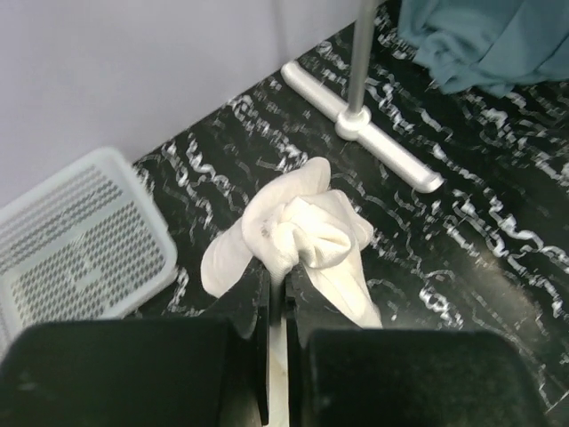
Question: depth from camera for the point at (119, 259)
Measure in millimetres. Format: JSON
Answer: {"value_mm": 588}

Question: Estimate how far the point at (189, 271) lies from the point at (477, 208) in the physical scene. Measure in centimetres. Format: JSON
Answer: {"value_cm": 47.2}

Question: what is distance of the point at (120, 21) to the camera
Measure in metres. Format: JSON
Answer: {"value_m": 0.466}

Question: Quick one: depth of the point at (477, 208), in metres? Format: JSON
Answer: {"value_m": 0.542}

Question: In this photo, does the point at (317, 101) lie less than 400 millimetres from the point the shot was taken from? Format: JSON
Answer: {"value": false}

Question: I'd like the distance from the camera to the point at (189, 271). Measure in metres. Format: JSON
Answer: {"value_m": 0.568}

